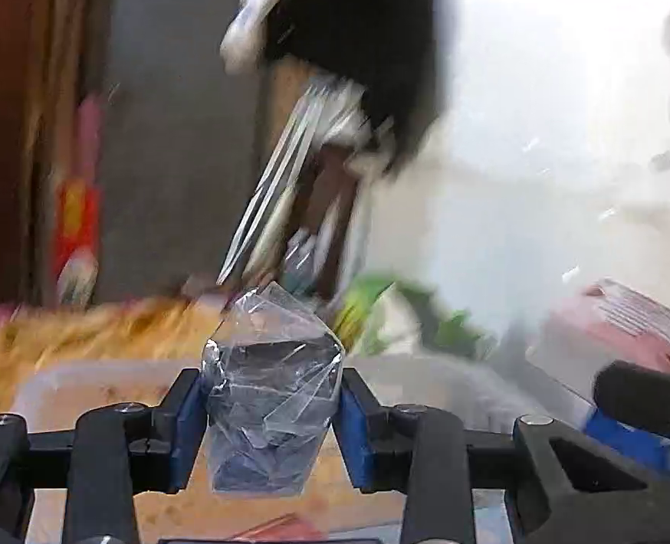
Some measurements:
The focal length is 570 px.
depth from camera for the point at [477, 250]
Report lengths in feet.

about 3.9 ft

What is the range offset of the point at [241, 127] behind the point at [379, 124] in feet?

about 4.2 ft

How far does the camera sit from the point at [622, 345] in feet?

about 0.6 ft

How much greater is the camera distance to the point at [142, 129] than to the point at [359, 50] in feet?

about 3.9 ft

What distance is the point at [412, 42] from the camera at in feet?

about 4.2 ft

